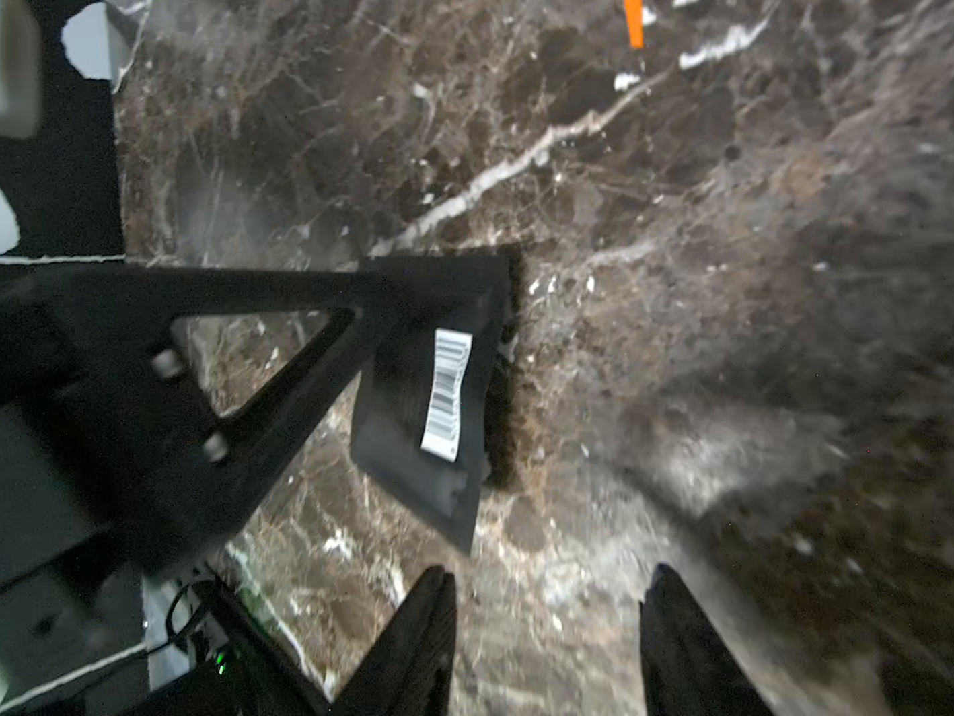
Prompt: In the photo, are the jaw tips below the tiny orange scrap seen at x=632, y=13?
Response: yes

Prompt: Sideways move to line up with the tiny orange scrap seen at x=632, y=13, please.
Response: 20mm right

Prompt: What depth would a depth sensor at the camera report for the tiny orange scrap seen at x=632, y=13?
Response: approx. 106mm

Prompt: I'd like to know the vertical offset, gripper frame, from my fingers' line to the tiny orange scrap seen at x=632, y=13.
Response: 101mm up

